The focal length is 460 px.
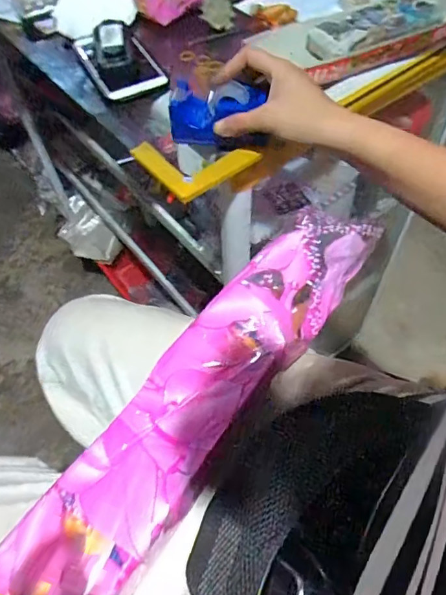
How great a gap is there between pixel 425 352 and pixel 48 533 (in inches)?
52.84

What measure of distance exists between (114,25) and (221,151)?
0.757 ft

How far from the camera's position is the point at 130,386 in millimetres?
477

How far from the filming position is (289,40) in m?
0.575

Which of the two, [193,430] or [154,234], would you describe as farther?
[154,234]

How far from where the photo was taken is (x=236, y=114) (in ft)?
1.460

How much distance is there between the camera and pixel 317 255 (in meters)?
0.407

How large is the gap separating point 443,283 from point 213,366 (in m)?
1.186

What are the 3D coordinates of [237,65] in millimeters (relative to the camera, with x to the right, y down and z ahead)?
(14, -228, 445)

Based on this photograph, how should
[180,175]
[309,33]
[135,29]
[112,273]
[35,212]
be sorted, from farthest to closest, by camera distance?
[35,212], [112,273], [135,29], [309,33], [180,175]

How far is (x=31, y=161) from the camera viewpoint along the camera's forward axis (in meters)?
1.930

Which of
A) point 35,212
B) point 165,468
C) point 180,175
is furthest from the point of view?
point 35,212

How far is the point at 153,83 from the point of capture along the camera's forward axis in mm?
546

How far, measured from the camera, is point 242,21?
25.12 inches

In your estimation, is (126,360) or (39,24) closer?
(126,360)

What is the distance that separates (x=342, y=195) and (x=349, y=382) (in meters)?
0.389

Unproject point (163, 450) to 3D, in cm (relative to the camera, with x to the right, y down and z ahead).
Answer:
(-4.5, 11.5, 34.2)

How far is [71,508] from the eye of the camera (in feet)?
1.083

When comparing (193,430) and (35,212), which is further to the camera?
(35,212)

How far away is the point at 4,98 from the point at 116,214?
0.535m

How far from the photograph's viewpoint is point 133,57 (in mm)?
570

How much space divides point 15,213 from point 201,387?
1836 millimetres

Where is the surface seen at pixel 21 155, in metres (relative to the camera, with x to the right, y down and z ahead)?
(-0.890, -0.629, 2.008)
